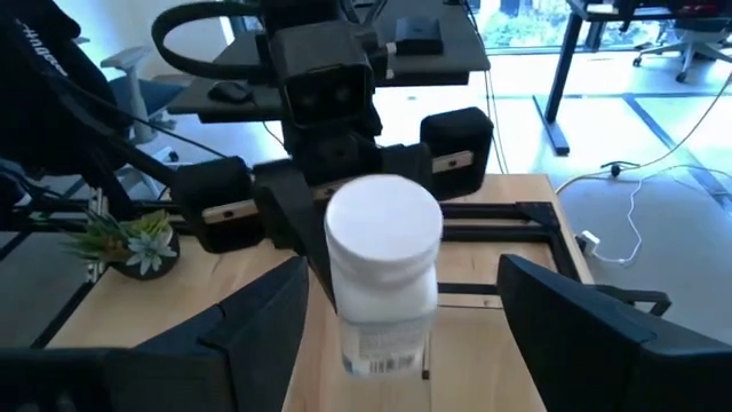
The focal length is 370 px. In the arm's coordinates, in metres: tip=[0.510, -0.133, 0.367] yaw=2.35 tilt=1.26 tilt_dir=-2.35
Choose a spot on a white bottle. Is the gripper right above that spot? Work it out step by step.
White bottle: pixel (374, 319)
Spot straight below the gripper: (409, 269)
Offset right in the image ~ -0.011 m
Offset up in the image ~ 0.001 m
Image right, in the arm's axes = (cos(yaw), sin(yaw)) = (cos(2.35), sin(2.35)) = (-0.703, 0.711)
Image up, in the arm's axes = (-sin(yaw), cos(yaw)) = (-0.711, -0.703)
Move = offset right * image right + offset up * image up = -0.011 * (-0.703, 0.711) + 0.001 * (-0.711, -0.703) = (0.007, -0.009) m
New position = tip + move = (0.510, -0.133) + (0.007, -0.009) = (0.517, -0.142) m
Distance to move = sqrt(0.007**2 + (-0.009)**2) = 0.011 m
Lined up (within 0.02 m)? 0.011 < 0.02, so yes
